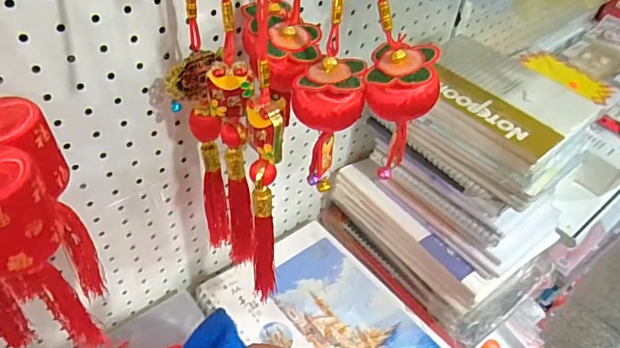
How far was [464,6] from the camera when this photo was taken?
0.678 meters

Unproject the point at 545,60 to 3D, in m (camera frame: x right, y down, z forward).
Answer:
(0.439, -0.214, 0.897)

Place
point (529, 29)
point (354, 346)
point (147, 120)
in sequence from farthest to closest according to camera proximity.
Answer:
1. point (529, 29)
2. point (354, 346)
3. point (147, 120)

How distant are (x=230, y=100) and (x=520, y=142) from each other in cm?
32.6

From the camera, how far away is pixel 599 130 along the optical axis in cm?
77.5

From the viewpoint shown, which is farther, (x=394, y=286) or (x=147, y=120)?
(x=394, y=286)

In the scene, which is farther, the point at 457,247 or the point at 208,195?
the point at 457,247

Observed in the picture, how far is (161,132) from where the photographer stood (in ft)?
1.443

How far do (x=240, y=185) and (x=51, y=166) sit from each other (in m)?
0.165

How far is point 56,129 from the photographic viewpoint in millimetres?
365

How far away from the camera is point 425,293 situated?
25.47 inches

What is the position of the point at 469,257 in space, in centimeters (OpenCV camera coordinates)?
(19.8, 10.4, 59.8)

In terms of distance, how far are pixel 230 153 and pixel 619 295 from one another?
165.9cm

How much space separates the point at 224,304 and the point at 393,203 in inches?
10.37

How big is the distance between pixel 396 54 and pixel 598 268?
1.689 metres

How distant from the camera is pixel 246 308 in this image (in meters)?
0.605

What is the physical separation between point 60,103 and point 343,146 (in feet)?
1.372

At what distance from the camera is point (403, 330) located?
2.038 ft

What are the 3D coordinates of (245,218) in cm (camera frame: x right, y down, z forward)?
(-6.0, 4.1, 43.6)

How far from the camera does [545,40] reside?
0.981m

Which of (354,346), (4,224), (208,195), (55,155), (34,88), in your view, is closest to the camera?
(4,224)

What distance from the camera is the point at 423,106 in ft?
1.130

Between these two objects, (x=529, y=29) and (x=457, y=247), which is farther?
(x=529, y=29)
